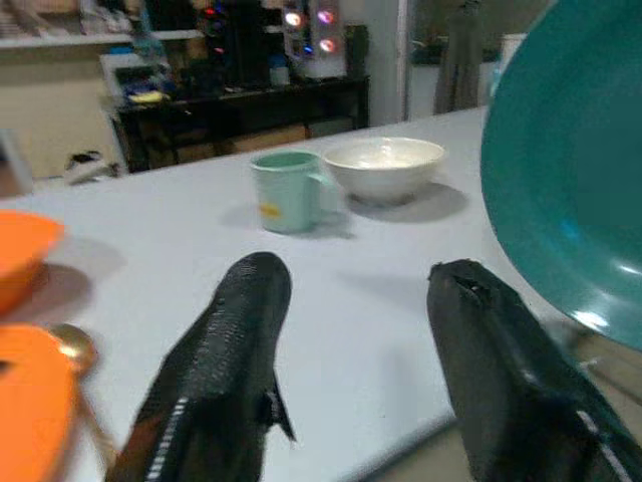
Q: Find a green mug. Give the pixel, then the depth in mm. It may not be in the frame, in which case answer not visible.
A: <288, 188>, 441 millimetres
